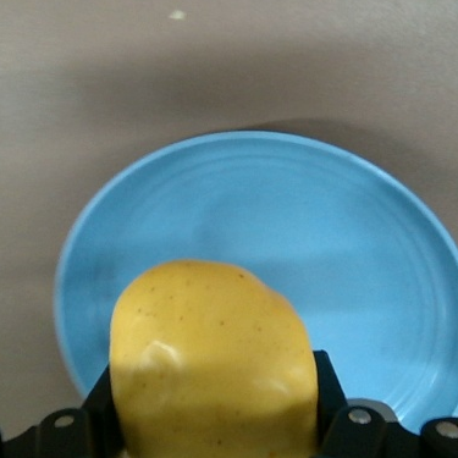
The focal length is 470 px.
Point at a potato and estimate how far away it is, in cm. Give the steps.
Location: (214, 365)
Endpoints: (111, 375), (315, 375)
Span in the image = 315 - 111 = 204 px
Physical span ~ 5.5 cm
Distance from the camera = focal length * physical span / span in the image = 470 * 5.5 / 204 = 12.7 cm
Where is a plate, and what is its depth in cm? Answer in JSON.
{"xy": [287, 207], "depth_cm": 21.7}
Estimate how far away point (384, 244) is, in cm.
21.3
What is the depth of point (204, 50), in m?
0.207
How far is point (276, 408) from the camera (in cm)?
11.9
